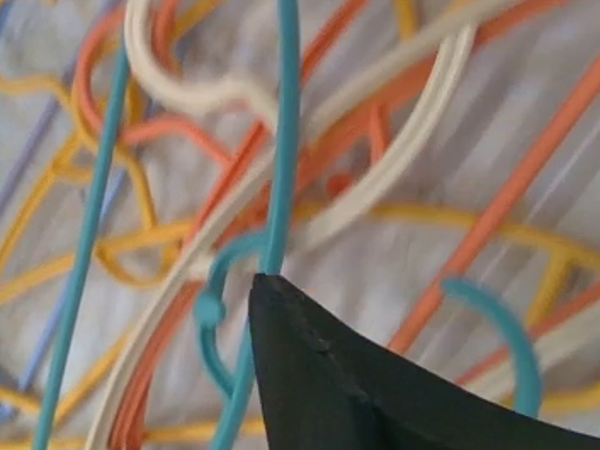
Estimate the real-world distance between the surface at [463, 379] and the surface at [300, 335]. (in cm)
18.8
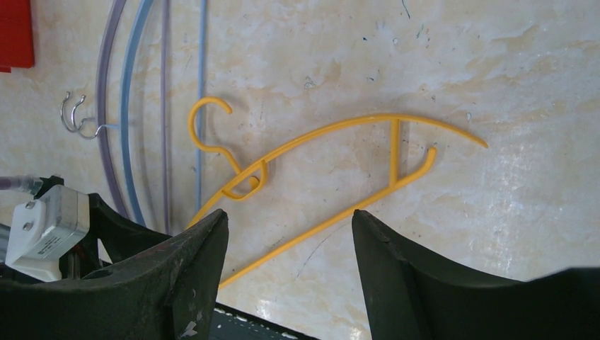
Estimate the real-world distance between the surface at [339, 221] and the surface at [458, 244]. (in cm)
10.5
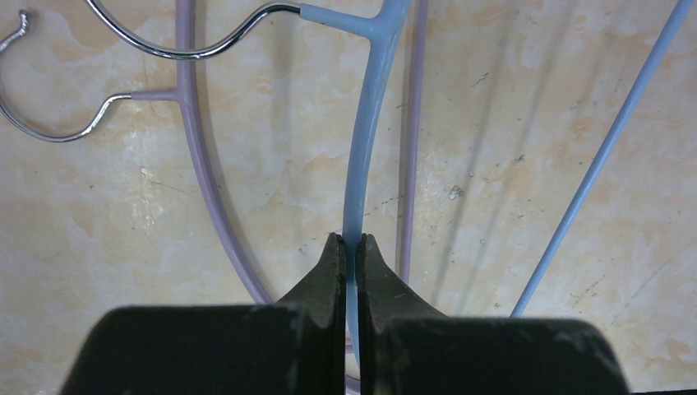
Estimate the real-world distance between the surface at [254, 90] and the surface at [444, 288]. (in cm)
16.5
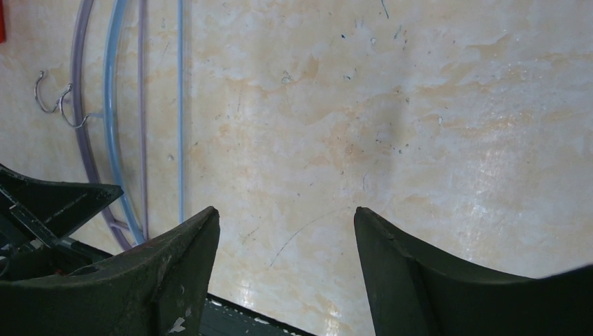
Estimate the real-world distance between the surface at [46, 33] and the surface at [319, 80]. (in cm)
37.8
